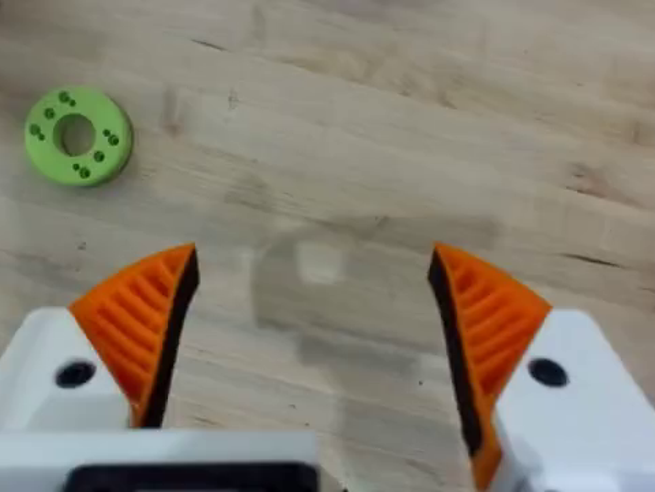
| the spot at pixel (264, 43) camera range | 46.0 centimeters |
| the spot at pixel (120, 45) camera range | 45.0 centimeters |
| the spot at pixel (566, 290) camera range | 48.4 centimeters |
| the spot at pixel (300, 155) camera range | 46.4 centimeters |
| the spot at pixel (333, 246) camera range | 46.8 centimeters |
